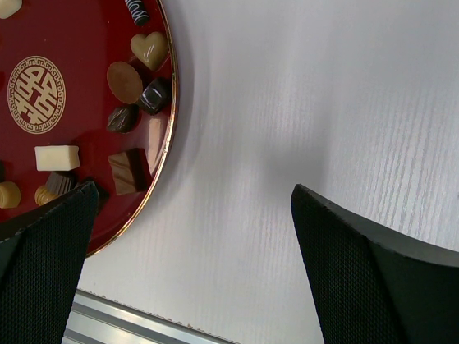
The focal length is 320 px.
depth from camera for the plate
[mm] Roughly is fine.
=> It's roughly 270 millimeters from the lens.
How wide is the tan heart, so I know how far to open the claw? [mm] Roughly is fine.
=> Roughly 26 millimeters.
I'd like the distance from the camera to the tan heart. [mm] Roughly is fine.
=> That's 235 millimeters.
